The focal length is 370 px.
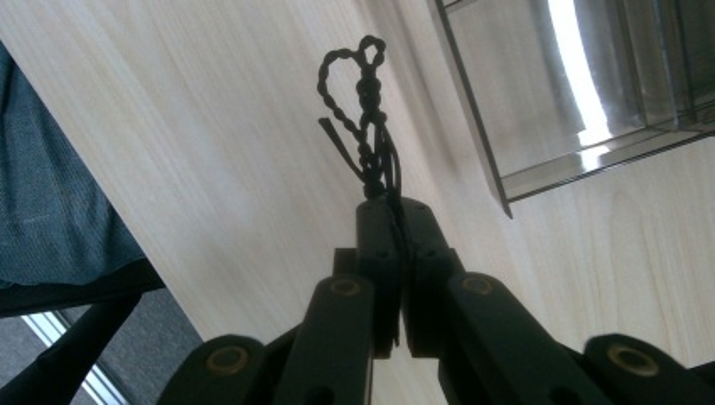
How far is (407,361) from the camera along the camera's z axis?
22.4cm

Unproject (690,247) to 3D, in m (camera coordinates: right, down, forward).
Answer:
(0.178, 0.024, 0.194)

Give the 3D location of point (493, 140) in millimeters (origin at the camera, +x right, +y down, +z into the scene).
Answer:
(69, -31, 184)

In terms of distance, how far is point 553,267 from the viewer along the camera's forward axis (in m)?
0.20

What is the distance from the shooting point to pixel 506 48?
17.2cm

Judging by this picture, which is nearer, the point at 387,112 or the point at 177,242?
the point at 387,112

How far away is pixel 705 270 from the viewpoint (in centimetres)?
19.7

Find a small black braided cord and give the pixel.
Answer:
(363, 108)

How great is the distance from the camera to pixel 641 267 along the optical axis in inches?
7.80

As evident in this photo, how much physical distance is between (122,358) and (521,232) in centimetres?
112.1

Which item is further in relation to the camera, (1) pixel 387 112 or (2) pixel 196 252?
(2) pixel 196 252

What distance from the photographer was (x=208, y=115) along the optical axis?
18.3 cm

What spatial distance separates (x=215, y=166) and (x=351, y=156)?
7.1 centimetres

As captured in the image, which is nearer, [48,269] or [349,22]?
[349,22]

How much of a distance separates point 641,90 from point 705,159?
1.95 inches

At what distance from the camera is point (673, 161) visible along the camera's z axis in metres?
0.18

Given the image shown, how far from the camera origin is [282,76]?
17.8cm

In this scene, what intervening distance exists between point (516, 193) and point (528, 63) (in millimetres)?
64
